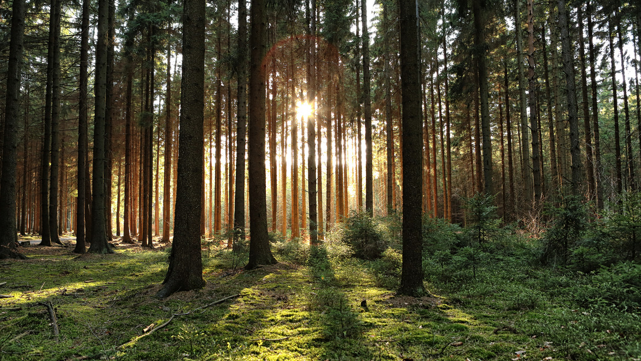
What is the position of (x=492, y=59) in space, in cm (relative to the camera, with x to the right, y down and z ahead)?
(1033, -725, 1794)

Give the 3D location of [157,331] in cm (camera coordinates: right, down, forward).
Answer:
(-226, 209, 412)

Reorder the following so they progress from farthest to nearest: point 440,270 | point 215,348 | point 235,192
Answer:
point 235,192 → point 440,270 → point 215,348

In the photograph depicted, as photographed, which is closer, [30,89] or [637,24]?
[637,24]

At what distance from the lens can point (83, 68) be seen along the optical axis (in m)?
13.4

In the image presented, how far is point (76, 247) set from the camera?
41.2ft

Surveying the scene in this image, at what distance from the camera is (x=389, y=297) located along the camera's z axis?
18.6 feet

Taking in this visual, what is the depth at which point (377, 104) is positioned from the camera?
67.5 ft

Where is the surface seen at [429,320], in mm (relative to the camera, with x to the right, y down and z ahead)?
(1618, 2092, 4445)

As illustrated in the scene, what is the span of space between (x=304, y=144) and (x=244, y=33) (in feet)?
39.6

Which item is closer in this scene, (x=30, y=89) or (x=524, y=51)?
(x=524, y=51)

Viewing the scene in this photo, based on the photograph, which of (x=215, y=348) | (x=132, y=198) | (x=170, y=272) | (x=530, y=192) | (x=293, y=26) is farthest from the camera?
(x=132, y=198)

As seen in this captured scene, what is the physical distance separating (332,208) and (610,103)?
3262 cm

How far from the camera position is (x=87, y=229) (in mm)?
15907

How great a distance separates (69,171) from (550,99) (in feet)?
128

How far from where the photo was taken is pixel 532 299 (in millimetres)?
4781

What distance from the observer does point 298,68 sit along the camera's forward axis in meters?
17.9

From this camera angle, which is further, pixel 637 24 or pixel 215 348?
pixel 637 24

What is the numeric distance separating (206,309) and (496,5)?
1638 cm

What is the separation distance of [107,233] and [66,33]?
50.1ft

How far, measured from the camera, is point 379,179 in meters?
41.5

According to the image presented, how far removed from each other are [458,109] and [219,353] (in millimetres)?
23827

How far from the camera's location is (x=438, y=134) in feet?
96.7
